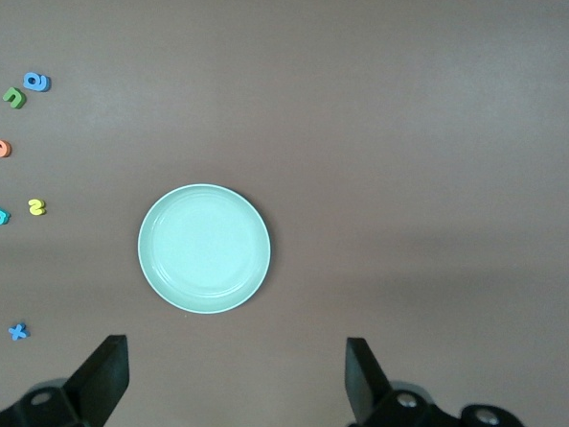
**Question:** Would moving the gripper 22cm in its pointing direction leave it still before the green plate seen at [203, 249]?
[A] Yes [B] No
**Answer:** [A]

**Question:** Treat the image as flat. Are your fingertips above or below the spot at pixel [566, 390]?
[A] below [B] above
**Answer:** [B]

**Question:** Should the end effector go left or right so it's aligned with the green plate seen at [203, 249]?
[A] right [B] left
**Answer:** [B]

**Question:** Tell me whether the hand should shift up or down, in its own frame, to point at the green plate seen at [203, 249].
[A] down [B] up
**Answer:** [A]

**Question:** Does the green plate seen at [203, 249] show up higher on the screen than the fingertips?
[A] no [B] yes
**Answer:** [B]

